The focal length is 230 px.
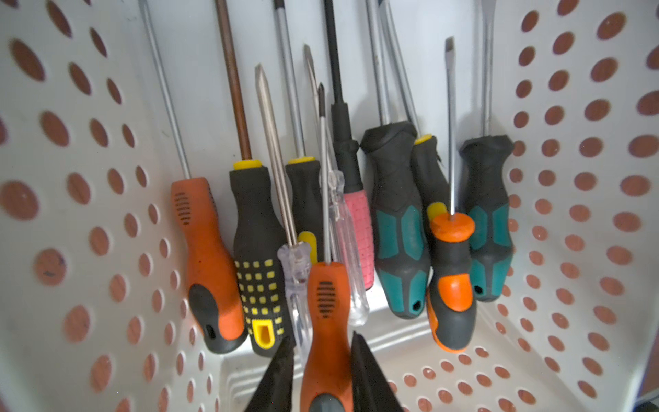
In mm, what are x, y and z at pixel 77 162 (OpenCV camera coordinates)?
(-73, -14, 68)

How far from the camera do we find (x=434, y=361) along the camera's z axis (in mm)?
170

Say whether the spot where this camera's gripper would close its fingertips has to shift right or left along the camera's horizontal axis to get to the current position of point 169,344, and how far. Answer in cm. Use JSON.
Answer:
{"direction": "left", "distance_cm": 6.3}

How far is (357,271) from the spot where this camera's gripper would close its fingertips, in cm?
3.9

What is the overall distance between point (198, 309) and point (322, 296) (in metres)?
0.066

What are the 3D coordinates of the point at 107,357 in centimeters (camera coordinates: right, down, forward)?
(-6.2, 3.9, 6.6)

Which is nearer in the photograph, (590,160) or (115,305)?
(115,305)

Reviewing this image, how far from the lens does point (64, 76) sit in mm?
69

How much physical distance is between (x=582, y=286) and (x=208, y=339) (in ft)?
0.624

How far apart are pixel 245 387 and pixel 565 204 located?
0.207 meters

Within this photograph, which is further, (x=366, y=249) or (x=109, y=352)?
(x=366, y=249)

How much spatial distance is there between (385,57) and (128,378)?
16.8cm

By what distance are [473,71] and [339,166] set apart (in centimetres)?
10.0

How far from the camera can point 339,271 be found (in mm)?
94

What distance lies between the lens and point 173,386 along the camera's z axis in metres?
0.092

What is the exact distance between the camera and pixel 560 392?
0.134 metres

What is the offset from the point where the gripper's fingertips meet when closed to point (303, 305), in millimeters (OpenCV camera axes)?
(-10, -7, 21)

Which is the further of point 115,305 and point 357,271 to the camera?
point 357,271

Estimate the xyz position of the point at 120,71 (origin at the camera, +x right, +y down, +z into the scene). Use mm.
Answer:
(-83, -54, 94)

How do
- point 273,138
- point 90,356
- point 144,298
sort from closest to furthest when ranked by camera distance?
point 90,356 < point 144,298 < point 273,138

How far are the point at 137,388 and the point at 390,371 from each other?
0.154 metres

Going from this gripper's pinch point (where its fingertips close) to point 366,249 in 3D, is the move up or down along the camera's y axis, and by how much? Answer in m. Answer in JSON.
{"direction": "up", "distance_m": 0.031}

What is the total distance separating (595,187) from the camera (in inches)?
4.13

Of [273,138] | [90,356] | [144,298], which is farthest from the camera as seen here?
[273,138]

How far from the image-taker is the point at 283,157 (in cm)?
12.7

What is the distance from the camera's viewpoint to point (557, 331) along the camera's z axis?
132 mm

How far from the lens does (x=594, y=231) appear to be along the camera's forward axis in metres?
0.108
